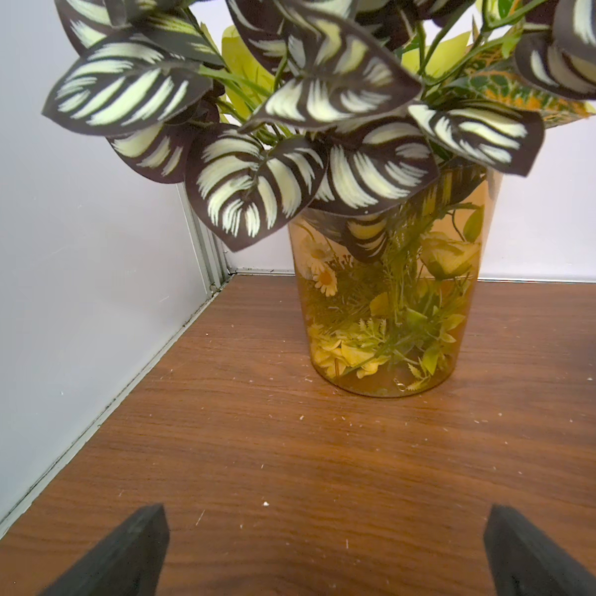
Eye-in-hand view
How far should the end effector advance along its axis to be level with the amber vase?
The amber vase lies ahead of the gripper tips, along the gripper axis, by 0.159 metres.
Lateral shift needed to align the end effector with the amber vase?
For the fingers to line up with the amber vase, the hand should shift 0.047 metres right.
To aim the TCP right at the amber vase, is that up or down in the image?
Aiming the end effector at the amber vase requires, in the camera image, a move up.
